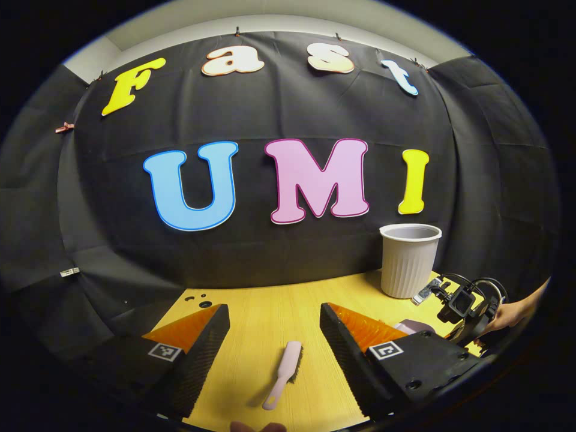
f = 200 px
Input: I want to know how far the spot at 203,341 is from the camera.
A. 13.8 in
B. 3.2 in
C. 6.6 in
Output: B. 3.2 in
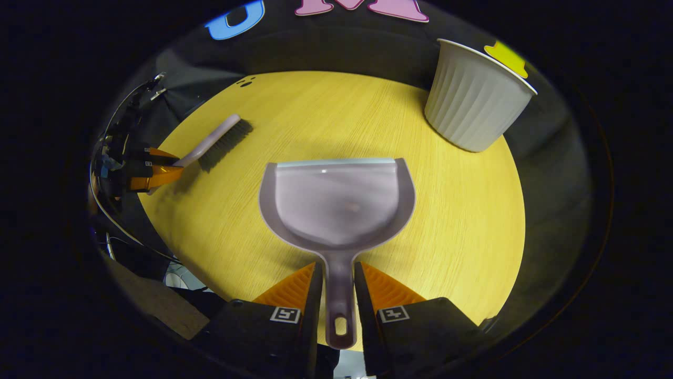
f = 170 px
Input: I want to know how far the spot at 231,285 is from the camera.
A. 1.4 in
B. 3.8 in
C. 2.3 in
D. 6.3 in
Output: D. 6.3 in
